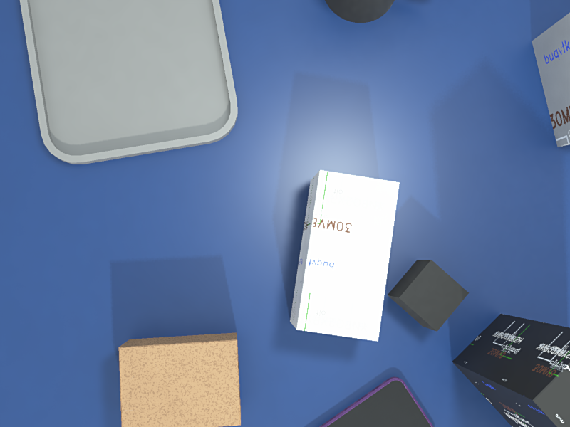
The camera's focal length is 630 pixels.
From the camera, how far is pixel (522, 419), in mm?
Somewhere near 513 mm.
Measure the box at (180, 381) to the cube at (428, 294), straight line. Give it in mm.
Close to 223 mm.
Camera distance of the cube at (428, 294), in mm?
Approximately 547 mm.
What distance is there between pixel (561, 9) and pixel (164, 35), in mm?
I get 388 mm.
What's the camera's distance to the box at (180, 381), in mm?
About 518 mm.
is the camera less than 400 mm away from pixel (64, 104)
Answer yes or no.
no
